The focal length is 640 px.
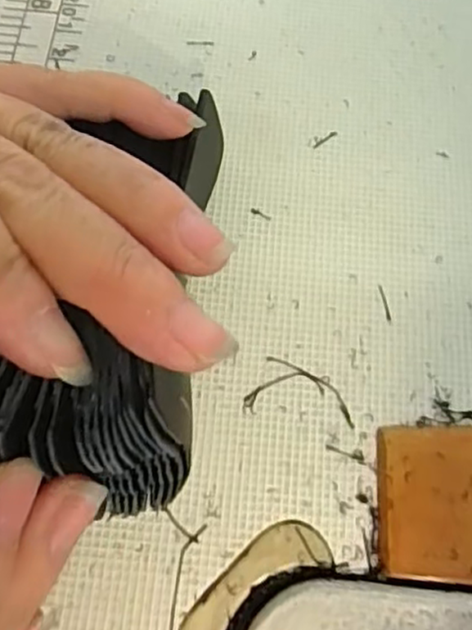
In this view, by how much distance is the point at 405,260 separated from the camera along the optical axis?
0.179 meters

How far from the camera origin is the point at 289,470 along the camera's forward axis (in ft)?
0.568

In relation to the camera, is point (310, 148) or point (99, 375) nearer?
point (99, 375)

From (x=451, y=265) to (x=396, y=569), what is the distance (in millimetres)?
74

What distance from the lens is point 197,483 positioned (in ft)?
0.567

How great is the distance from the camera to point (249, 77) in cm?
18.6

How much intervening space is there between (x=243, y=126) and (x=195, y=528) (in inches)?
4.08

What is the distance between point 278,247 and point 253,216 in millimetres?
11

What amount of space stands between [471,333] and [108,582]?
10.6 centimetres

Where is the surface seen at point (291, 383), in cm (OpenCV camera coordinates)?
(1.5, 1.5, 17.5)

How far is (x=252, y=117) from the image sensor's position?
0.185 meters

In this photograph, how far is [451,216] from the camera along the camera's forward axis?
181 mm

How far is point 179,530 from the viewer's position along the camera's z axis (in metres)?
0.171

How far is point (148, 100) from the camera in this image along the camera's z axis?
0.149 metres

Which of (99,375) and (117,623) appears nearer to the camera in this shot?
(99,375)

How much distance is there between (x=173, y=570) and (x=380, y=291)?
82 millimetres

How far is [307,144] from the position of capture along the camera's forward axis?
7.22 inches

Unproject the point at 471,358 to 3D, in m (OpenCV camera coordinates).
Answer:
(0.063, 0.009, 0.177)

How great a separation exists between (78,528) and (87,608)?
1.74 inches

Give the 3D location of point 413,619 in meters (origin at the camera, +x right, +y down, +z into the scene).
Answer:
(0.039, 0.061, 0.162)
